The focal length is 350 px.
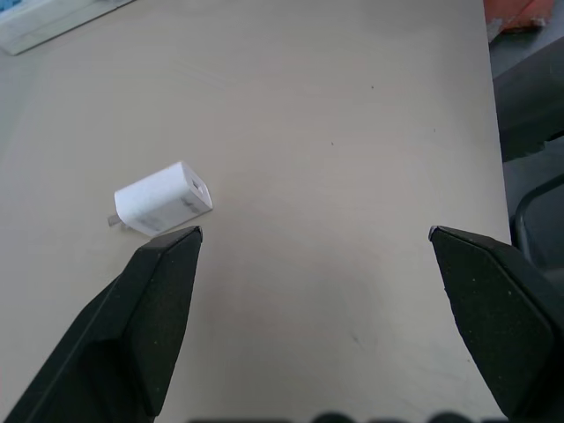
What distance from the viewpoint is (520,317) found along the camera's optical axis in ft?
0.211

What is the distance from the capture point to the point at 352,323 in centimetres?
16.6

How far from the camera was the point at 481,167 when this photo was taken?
7.39 inches

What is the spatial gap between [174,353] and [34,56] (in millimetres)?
382

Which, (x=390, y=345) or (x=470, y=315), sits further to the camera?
(x=390, y=345)

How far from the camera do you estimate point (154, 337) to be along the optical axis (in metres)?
0.069

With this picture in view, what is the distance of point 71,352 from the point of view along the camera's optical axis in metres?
0.057

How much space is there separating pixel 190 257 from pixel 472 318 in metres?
0.074

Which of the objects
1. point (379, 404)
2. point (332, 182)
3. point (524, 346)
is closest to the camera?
point (524, 346)

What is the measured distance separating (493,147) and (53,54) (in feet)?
1.250

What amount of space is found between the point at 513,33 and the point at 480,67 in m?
1.076

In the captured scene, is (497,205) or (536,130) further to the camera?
(536,130)

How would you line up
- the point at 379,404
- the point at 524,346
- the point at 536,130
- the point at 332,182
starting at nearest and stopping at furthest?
1. the point at 524,346
2. the point at 379,404
3. the point at 332,182
4. the point at 536,130

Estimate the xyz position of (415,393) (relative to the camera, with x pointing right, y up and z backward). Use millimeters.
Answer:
(58, -78, -148)

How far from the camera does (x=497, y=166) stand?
0.186 metres

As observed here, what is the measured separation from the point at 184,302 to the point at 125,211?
0.117 meters

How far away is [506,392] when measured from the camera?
0.229 feet

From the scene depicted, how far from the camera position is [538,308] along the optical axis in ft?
0.199

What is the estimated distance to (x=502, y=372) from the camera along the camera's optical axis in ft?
0.232

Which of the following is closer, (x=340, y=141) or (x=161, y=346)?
(x=161, y=346)

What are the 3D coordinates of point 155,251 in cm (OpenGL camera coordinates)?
(-2.8, -0.9, -7.7)

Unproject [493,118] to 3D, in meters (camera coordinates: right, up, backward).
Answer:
(0.120, 0.054, -0.196)
